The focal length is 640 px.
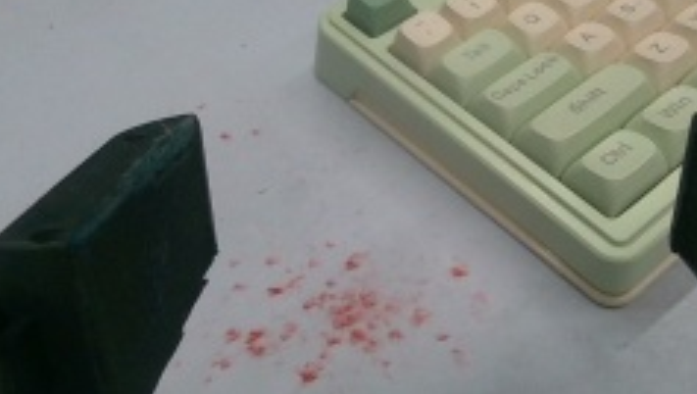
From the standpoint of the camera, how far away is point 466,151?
18.2 centimetres

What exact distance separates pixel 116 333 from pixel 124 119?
0.205m

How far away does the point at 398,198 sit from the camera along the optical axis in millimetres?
205

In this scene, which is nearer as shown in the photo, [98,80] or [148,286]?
[148,286]

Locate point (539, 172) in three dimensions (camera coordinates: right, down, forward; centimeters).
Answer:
(5.2, -0.7, 16.7)

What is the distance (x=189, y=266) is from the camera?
0.098 metres

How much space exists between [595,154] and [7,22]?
31.3cm

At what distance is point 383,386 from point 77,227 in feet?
0.357

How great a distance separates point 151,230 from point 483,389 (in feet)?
0.335

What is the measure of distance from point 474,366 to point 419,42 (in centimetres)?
9.9

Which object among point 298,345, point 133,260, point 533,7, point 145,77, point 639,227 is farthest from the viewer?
point 145,77

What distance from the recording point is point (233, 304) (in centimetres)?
19.4

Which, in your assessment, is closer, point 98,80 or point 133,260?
point 133,260

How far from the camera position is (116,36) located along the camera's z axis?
31.3 centimetres

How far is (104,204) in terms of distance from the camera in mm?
79

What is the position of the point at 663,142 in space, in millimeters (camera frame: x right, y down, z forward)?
(82, -14, 159)

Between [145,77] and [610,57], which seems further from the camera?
[145,77]

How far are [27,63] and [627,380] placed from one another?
293 mm

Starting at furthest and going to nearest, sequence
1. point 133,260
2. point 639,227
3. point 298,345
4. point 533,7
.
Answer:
point 533,7 > point 298,345 > point 639,227 > point 133,260

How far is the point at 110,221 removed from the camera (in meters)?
0.078

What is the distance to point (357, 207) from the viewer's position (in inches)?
8.15

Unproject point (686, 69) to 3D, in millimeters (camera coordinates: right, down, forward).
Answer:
(97, -37, 174)

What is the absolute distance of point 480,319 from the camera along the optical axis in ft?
0.558
